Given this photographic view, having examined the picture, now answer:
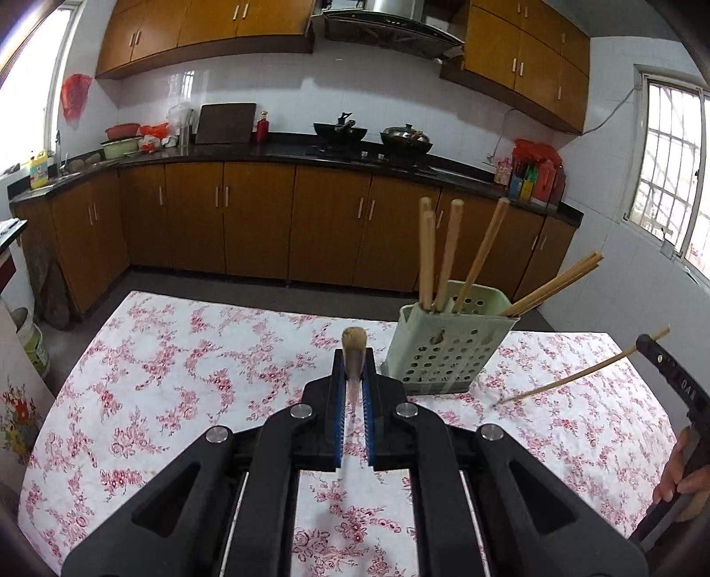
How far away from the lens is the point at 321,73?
1.383 meters

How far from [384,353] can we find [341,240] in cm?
112.3

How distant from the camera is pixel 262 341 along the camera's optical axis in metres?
0.365

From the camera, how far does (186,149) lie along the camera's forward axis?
1303 mm

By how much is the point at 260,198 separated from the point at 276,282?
540mm

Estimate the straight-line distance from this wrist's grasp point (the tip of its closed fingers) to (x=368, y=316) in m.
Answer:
1.378

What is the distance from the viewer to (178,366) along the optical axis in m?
0.297

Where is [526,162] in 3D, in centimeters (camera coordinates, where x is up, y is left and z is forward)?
(95.4, -130.0, 160.9)

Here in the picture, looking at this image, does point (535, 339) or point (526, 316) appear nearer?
point (535, 339)

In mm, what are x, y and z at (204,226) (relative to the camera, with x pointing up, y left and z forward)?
(343, 826, 1330)

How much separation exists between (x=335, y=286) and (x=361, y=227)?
1.456 ft

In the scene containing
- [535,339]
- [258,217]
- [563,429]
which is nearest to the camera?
[563,429]

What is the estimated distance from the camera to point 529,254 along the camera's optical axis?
156.6 cm

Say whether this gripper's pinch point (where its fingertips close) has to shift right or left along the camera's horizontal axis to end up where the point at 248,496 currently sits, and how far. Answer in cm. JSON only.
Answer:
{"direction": "left", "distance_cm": 2.3}

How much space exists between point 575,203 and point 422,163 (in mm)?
1224

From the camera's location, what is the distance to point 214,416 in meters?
0.255

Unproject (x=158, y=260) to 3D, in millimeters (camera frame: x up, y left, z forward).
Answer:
(178, 1239, 1404)

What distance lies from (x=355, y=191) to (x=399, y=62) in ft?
3.540

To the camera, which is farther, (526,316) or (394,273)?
(526,316)

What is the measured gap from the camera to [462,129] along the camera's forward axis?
162.5 centimetres

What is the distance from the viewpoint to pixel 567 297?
156.8 cm

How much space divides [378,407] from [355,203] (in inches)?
53.12

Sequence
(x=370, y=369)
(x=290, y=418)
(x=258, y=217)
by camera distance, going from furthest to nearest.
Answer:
1. (x=258, y=217)
2. (x=370, y=369)
3. (x=290, y=418)

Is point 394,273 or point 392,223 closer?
point 392,223

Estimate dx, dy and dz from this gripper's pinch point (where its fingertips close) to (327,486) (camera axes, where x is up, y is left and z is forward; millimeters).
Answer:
(-161, 26, 87)

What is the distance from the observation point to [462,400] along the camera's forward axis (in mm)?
337

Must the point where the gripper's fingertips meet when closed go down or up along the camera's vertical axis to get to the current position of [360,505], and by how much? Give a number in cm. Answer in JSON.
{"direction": "down", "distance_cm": 17.6}
